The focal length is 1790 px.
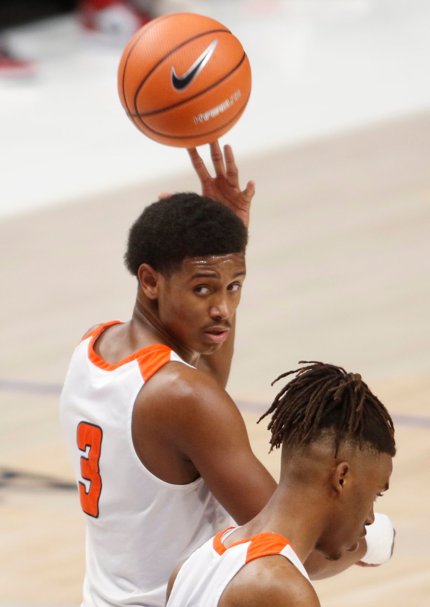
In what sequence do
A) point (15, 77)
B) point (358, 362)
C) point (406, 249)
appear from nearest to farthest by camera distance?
1. point (358, 362)
2. point (406, 249)
3. point (15, 77)

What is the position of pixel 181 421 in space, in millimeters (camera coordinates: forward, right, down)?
(4348, -80, 286)

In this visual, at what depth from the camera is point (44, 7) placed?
80.5 ft

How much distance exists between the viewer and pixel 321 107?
19.0 metres

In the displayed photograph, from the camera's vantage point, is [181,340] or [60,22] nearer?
[181,340]

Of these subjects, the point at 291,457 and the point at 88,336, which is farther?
the point at 88,336

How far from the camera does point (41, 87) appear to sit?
21219mm

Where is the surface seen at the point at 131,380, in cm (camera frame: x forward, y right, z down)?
(454, -21, 19)

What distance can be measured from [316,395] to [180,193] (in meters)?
1.35

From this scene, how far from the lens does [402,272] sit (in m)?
13.2

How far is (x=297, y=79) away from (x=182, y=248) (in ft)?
52.4

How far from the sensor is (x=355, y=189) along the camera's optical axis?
51.7 feet

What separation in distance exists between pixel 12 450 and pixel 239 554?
6.57 meters

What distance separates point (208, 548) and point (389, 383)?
6647 mm

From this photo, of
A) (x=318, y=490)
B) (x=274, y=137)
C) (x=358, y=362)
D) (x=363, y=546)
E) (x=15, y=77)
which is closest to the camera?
(x=318, y=490)

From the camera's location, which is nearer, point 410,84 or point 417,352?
point 417,352

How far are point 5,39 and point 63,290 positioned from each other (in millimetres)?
9929

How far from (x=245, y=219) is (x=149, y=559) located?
1560 millimetres

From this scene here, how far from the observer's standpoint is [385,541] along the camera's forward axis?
5.15m

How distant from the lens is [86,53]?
22500 mm

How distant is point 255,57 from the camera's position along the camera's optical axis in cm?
2175

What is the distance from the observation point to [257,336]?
12.0m

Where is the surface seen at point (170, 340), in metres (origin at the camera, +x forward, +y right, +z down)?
(5.03, -0.12, 0.10)
